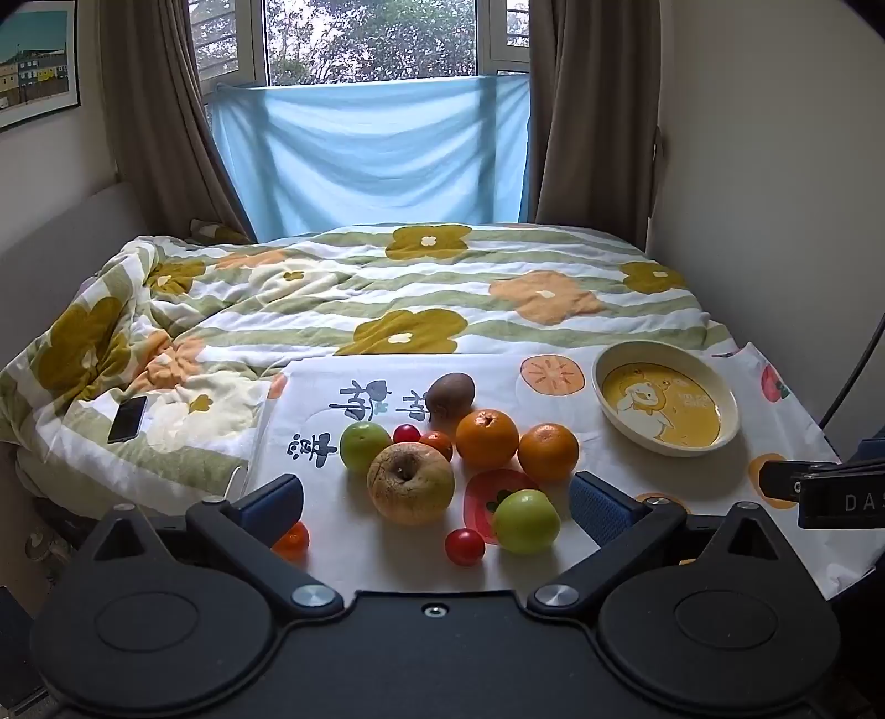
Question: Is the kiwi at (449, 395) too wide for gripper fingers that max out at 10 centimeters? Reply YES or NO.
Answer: NO

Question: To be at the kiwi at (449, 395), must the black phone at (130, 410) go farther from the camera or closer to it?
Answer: Closer

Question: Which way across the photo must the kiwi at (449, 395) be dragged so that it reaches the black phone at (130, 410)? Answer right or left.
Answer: Left

